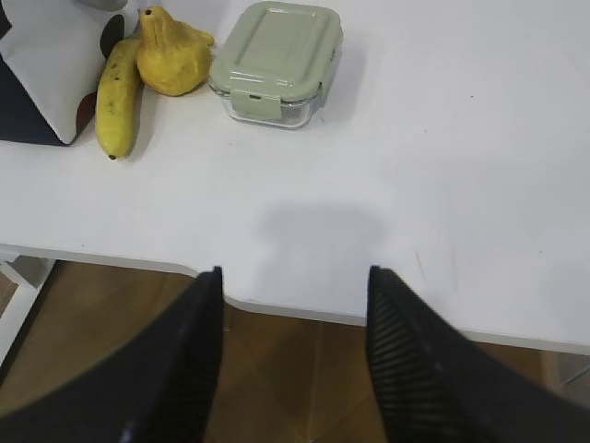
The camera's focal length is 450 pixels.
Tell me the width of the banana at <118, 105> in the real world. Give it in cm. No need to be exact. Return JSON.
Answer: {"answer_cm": 4}
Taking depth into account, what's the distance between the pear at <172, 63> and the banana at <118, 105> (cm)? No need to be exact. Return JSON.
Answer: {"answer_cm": 7}
